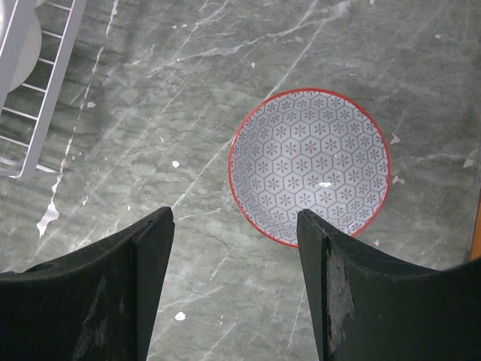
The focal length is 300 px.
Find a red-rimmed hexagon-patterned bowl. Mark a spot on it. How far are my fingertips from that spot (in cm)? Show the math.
Where the fingertips would meet: at (239, 211), depth ~ 14.9 cm
Red-rimmed hexagon-patterned bowl: at (310, 167), depth ~ 24.2 cm
Forward = object depth - fingertip depth = 24.2 - 14.9 = 9.3 cm
Right of the fingertips ~ 5.5 cm
Down from the fingertips ~ -2.6 cm
Distance = sqrt(forward**2 + right**2 + down**2) = sqrt(9.3**2 + 5.5**2 + (-2.6)**2) = 11.1 cm
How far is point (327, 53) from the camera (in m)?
0.30
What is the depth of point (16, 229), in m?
0.32
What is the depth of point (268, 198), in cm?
24.3
